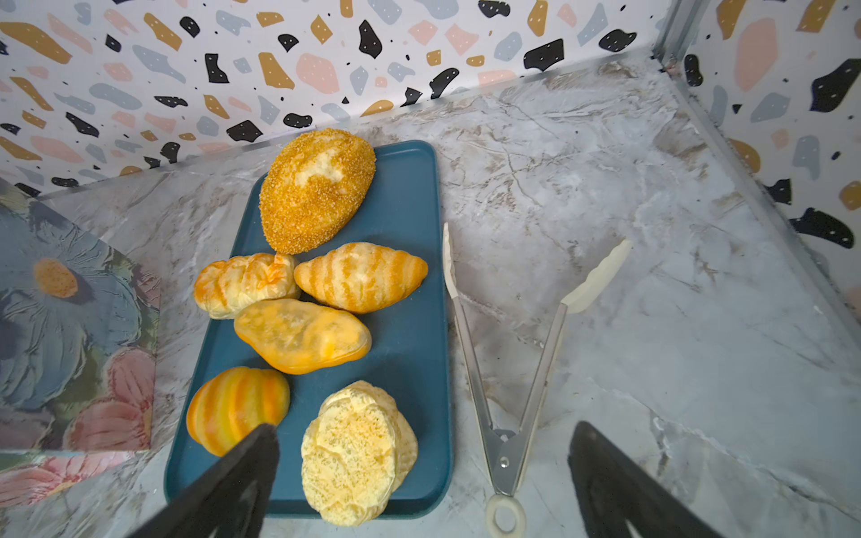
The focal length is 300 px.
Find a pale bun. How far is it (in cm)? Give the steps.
Pixel: (354, 452)
Endpoints: (309, 426), (400, 485)
Apparent span = sqrt((400 - 309)^2 + (485 - 426)^2) = 108 px
Physical span: about 7.9 cm
Distance = focal length * physical span / apparent span = 300 * 7.9 / 108 = 21.9 cm
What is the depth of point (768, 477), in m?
0.202
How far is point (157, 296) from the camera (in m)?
0.388
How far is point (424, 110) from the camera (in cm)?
45.3
